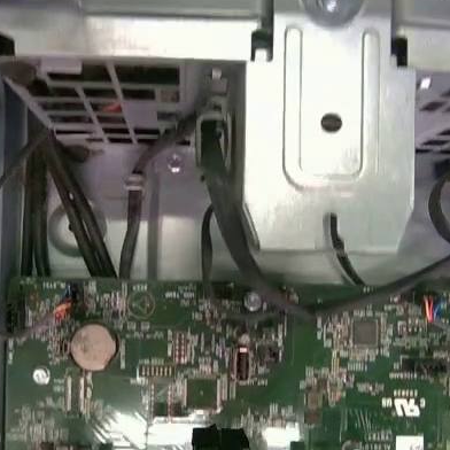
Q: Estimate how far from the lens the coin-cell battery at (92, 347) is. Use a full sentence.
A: The range from the camera to the coin-cell battery at (92, 347) is 0.202 meters.
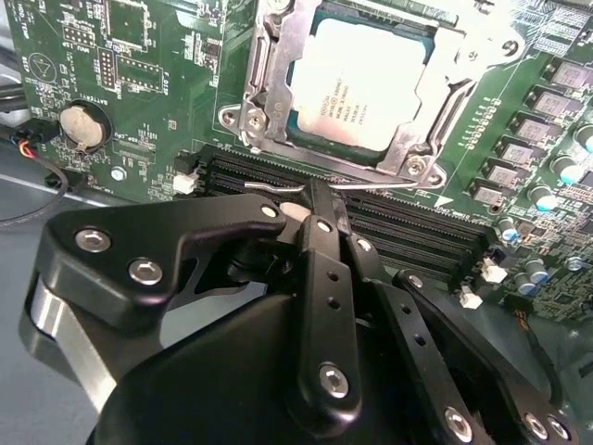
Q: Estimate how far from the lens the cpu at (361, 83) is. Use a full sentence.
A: The range from the camera to the cpu at (361, 83) is 0.137 meters.
